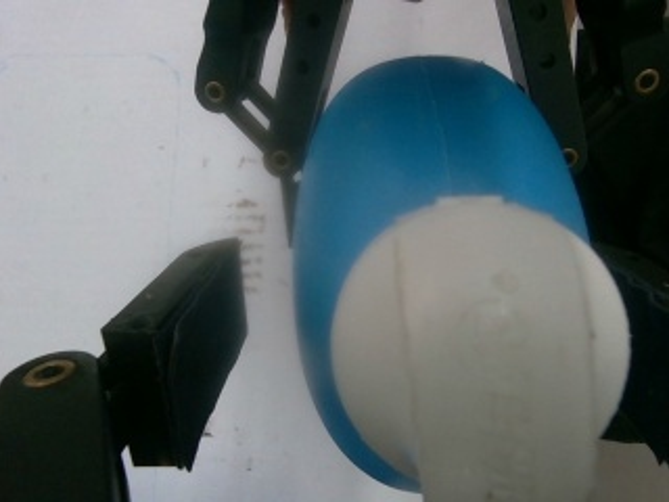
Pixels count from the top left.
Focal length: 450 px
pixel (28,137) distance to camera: 38.8 cm
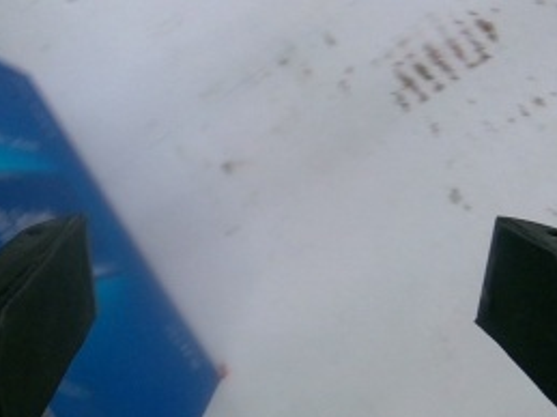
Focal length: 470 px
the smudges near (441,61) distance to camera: 29.7 cm
